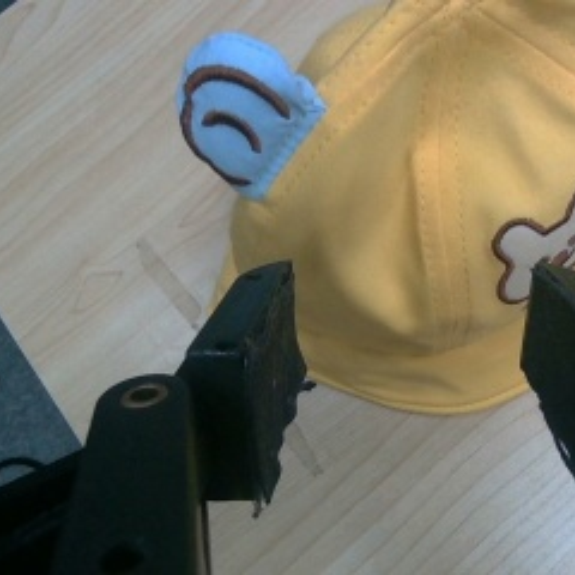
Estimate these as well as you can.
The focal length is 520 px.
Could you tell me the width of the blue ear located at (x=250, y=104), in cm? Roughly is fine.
It's about 4 cm across.

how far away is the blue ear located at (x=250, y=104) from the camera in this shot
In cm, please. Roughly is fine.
14 cm or so.

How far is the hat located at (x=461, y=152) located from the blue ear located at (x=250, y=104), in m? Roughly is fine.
Best guess: 0.06 m.

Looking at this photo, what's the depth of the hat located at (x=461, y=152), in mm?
The depth is 154 mm.

